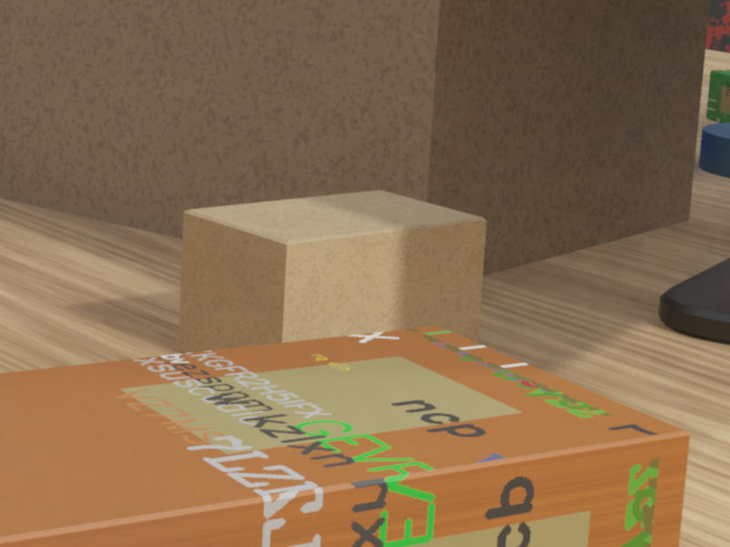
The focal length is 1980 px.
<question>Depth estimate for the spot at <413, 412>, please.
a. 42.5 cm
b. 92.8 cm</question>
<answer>a</answer>
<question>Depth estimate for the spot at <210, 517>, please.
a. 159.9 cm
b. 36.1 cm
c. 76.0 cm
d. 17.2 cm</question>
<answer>b</answer>
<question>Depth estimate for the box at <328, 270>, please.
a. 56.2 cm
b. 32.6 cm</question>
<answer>a</answer>
